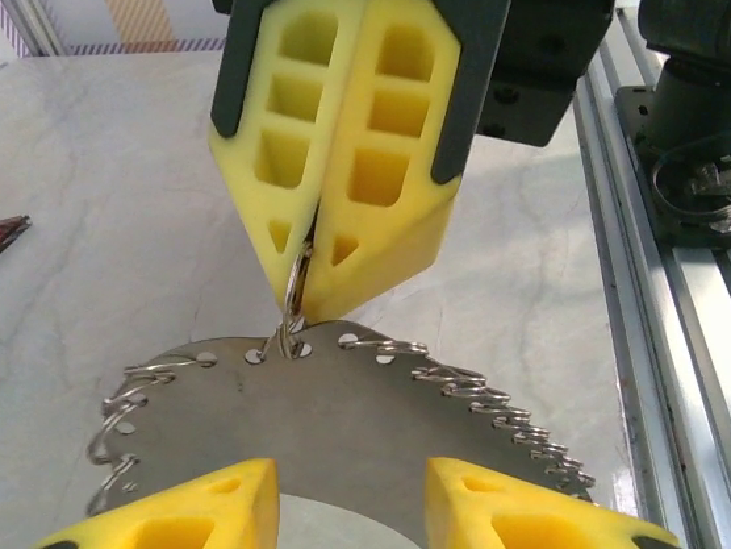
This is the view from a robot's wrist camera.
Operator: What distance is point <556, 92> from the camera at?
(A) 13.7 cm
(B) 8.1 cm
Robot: A
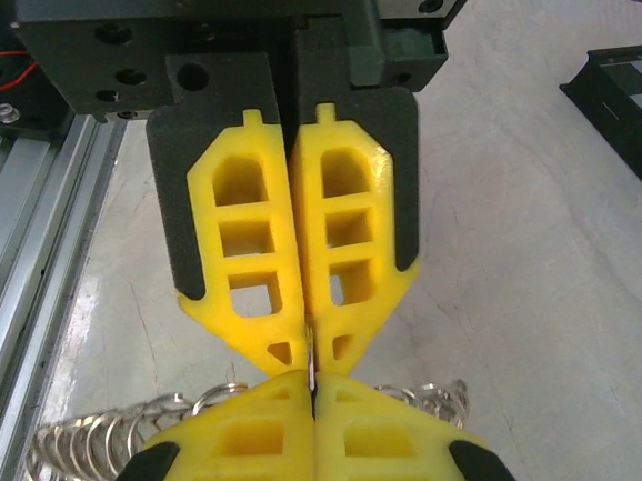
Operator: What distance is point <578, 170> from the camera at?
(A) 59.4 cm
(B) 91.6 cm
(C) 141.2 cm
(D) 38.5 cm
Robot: D
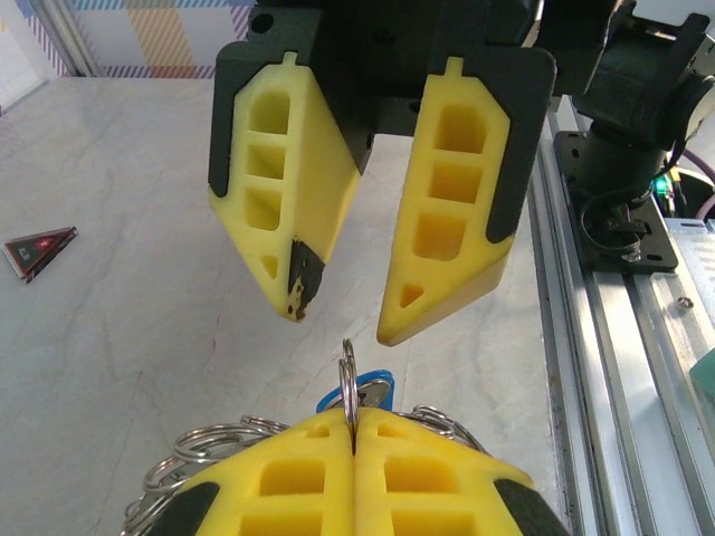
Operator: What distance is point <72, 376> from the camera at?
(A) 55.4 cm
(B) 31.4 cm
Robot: B
